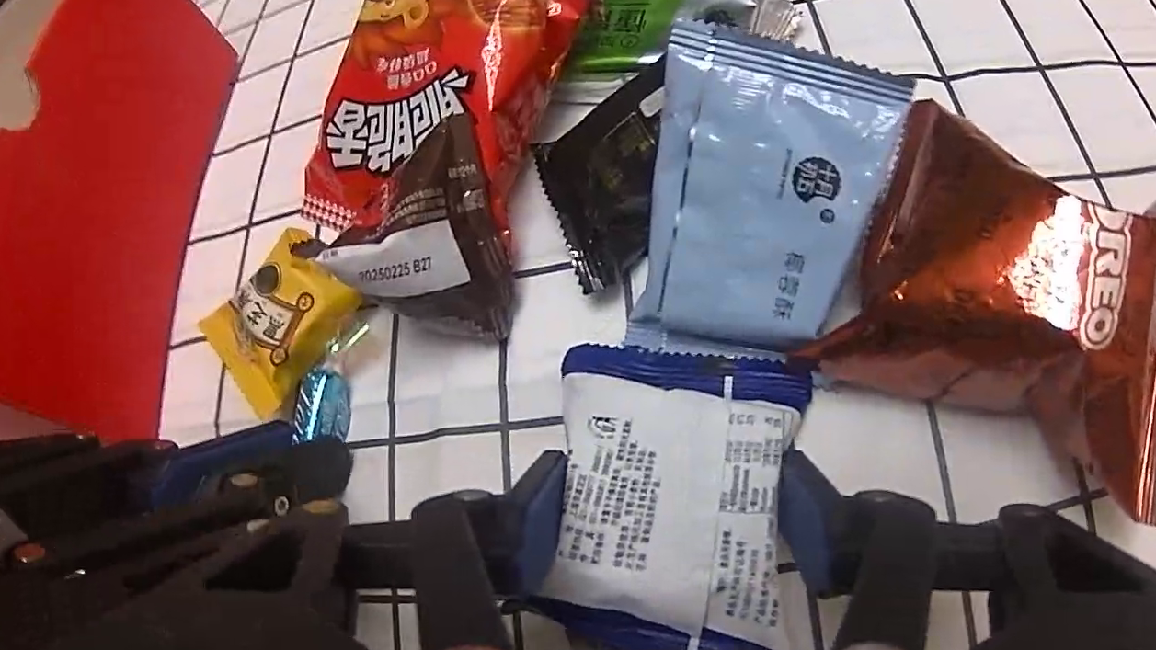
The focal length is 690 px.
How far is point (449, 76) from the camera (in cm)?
18.8
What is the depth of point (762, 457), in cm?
14.3
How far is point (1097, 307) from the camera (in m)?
0.12
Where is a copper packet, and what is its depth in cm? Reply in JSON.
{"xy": [1009, 291], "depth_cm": 13.0}
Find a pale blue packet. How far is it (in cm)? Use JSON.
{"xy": [779, 142], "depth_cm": 15.7}
